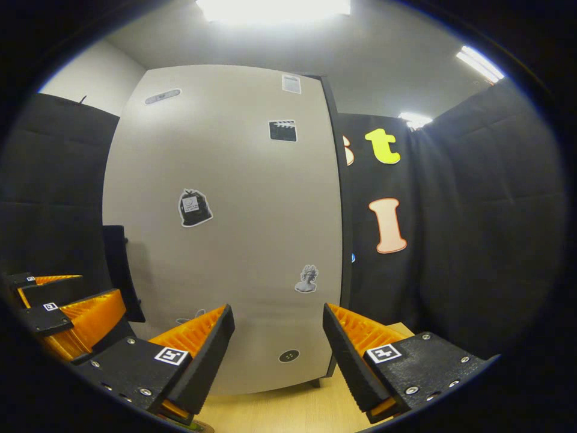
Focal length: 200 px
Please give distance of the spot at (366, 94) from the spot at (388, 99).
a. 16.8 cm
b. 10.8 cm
a
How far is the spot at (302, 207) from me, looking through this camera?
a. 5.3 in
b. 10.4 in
b
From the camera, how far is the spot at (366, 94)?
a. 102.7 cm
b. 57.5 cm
a
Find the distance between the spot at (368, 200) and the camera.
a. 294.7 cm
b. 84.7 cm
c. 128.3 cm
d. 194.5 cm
b
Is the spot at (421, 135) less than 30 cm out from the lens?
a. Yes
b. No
b
